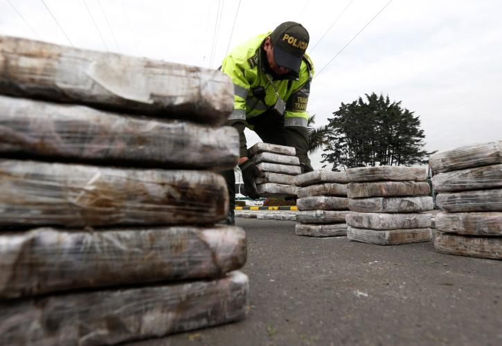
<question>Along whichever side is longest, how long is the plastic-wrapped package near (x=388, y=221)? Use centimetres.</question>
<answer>23.2 cm.</answer>
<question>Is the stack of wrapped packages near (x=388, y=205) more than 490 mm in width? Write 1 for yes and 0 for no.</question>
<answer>0</answer>
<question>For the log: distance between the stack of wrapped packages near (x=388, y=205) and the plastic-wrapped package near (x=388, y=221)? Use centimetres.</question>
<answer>4.2 cm.</answer>
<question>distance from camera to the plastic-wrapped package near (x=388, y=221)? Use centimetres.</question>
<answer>97.3 cm.</answer>
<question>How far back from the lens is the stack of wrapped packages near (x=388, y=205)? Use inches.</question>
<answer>38.4 in.</answer>
